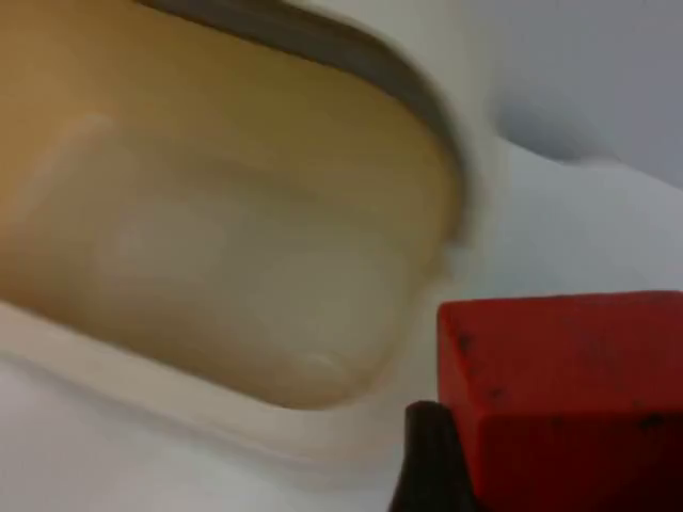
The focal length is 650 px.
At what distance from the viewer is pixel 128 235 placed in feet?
1.556

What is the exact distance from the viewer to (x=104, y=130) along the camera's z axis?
0.518 m

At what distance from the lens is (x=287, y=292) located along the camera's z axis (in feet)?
1.503

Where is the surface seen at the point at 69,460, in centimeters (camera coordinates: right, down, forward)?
(-16.3, 11.2, 39.7)

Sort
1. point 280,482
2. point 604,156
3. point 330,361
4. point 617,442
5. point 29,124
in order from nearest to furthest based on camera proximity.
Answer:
point 617,442 → point 280,482 → point 330,361 → point 29,124 → point 604,156

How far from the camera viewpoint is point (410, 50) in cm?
24.0

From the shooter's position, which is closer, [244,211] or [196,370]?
[196,370]

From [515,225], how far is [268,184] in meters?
0.195

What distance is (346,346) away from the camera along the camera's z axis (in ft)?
1.457

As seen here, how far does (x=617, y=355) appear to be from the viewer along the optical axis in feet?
0.334

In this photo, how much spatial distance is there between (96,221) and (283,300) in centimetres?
15.2

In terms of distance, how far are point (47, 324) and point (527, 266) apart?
337 mm

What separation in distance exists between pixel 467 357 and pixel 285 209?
0.397 meters

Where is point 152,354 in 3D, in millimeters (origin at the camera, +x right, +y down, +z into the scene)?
(-125, 53, 432)

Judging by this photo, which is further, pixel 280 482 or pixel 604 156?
pixel 604 156

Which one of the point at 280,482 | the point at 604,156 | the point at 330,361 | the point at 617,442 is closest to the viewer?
the point at 617,442

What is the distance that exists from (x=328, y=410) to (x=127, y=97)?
0.332 m

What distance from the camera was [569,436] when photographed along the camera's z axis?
0.090 metres

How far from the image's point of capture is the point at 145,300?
45.0 centimetres

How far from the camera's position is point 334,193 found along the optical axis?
486mm

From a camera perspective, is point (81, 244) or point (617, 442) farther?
point (81, 244)

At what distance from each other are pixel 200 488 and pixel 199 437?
3.0 cm

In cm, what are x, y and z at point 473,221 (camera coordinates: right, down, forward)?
(6.9, -2.8, 33.7)
